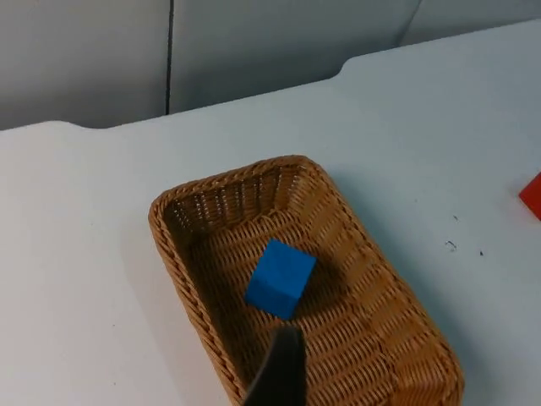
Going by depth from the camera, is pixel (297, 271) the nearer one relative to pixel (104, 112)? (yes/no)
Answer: Yes.
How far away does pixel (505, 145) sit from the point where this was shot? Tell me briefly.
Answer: 74.4 centimeters, roughly.
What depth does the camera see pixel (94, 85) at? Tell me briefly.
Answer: Maybe 65.8 centimeters.
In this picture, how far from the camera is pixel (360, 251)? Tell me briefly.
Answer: Its depth is about 53.1 centimeters.
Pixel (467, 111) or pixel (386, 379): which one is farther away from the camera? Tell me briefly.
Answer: Pixel (467, 111) is further.
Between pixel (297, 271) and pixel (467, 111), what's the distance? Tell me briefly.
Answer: The distance is about 43.6 centimeters.
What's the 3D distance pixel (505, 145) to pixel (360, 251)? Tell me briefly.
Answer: Best guess: 34.7 centimeters.
